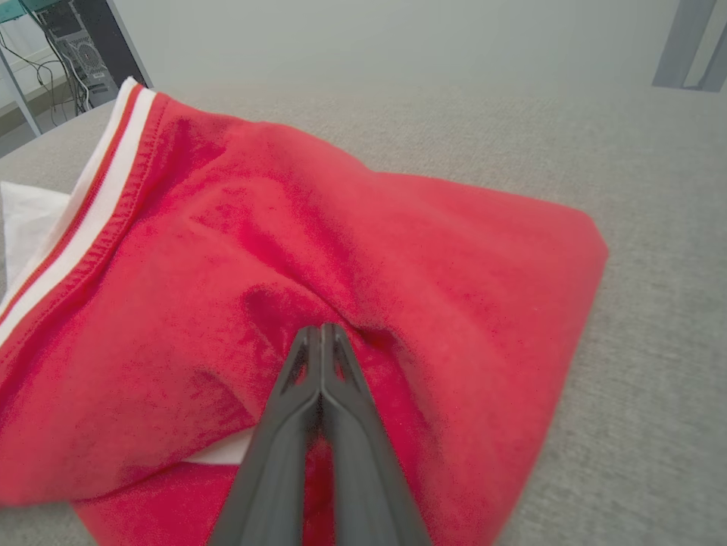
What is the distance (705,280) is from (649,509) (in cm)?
8.5

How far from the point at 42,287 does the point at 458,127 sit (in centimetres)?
24.8

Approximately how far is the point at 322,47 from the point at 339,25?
4.6 cm

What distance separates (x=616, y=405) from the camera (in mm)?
112

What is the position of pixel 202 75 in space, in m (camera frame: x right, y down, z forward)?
(-0.346, -0.424, 0.790)

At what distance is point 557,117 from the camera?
24.9 cm

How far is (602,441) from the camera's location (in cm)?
10.5

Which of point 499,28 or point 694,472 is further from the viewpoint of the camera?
point 499,28

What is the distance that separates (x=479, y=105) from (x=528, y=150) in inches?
3.24

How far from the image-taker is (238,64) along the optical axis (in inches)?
29.43

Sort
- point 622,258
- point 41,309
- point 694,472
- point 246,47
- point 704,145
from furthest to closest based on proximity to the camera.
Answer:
1. point 246,47
2. point 704,145
3. point 622,258
4. point 41,309
5. point 694,472

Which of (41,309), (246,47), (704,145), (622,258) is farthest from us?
(246,47)

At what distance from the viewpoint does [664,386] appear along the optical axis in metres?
0.114

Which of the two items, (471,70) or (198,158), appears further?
(471,70)

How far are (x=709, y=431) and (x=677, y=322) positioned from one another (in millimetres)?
37

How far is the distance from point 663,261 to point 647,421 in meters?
0.067

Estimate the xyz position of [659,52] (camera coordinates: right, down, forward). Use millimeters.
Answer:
(342, -255, 482)

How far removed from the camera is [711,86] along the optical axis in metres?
0.487

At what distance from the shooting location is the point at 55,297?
4.97 inches

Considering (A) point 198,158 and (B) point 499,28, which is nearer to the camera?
(A) point 198,158

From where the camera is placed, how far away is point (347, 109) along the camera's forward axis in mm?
325

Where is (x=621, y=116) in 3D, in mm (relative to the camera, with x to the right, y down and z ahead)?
(148, -90, 239)

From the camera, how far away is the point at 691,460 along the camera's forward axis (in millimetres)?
100
